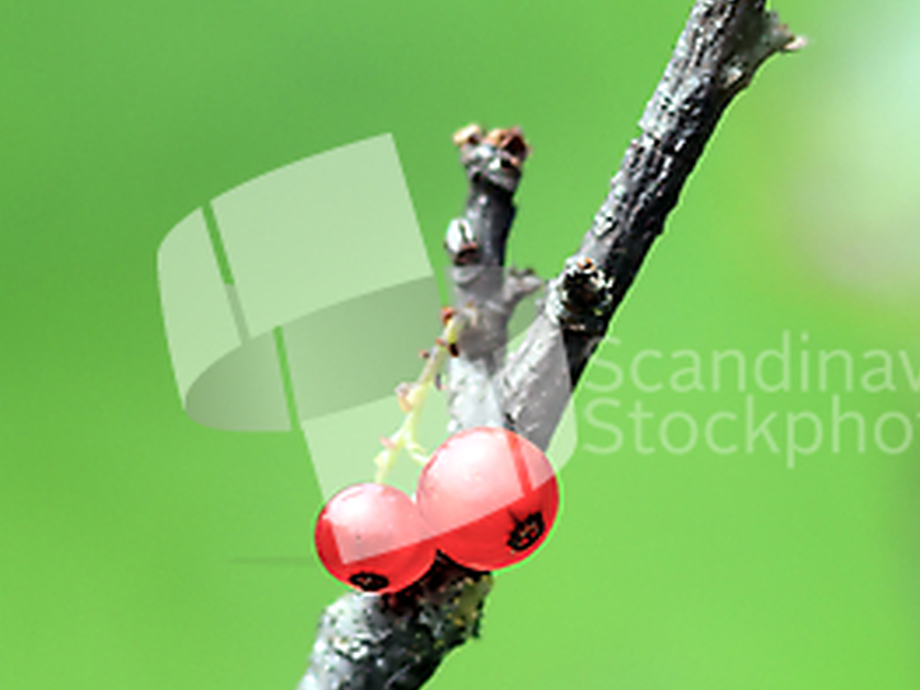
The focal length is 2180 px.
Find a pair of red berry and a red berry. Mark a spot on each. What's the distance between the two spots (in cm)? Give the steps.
Pair of red berry: pixel (442, 513), depth ≈ 13.2 cm
Red berry: pixel (487, 499), depth ≈ 13.1 cm
Gap in the image plane ≈ 0.3 cm
Depth gap = 13.2 - 13.1 = 0.1 cm
Total distance = √(gap in the image plane² + depth gap²) = √(0.3² + 0.1²) = 0.3 cm
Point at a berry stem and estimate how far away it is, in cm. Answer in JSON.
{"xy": [418, 401], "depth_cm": 14.1}
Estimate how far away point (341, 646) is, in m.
0.129
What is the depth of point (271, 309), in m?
0.159
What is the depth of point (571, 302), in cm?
12.2
